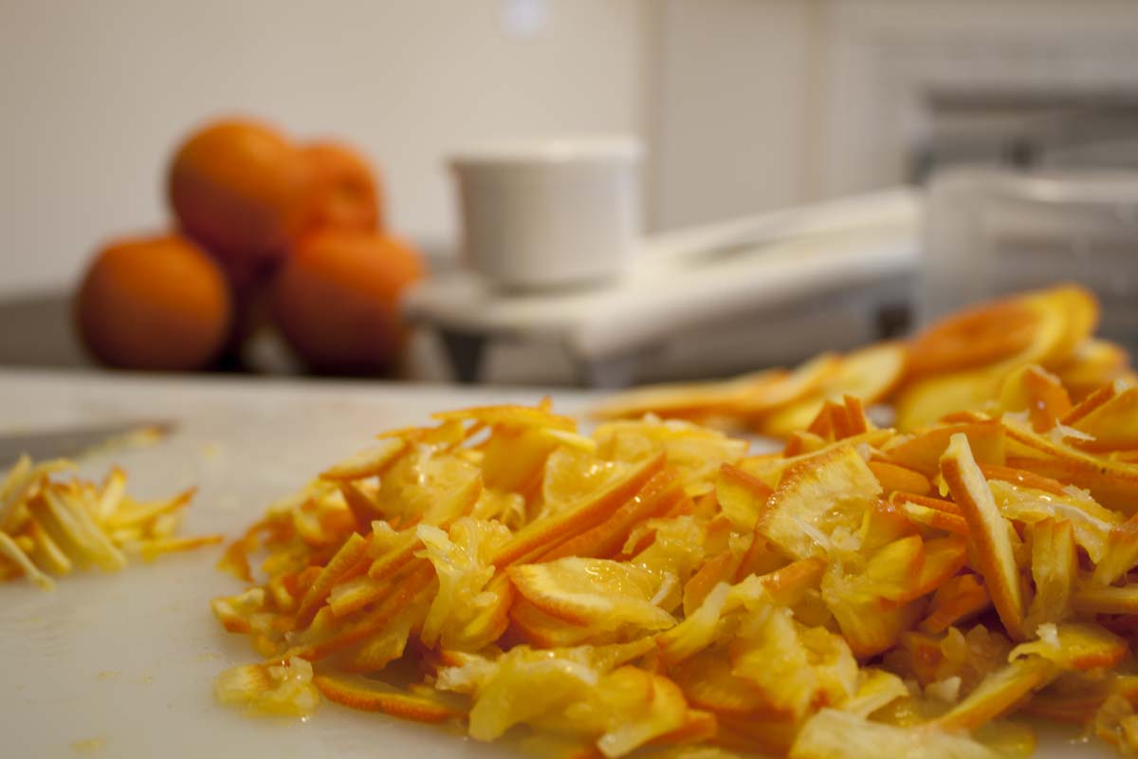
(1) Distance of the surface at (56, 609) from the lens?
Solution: about 56.4 centimeters
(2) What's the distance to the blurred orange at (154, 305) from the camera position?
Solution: about 82.0 centimeters
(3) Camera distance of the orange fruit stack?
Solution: about 86.1 centimeters
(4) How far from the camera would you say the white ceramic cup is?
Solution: about 81.7 centimeters
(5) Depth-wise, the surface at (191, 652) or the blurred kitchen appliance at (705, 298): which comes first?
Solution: the surface at (191, 652)
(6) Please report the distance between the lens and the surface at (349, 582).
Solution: about 52.7 centimeters
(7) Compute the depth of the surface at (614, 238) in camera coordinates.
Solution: about 84.2 centimeters
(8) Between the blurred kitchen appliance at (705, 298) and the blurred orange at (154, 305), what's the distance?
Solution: about 26.1 centimeters
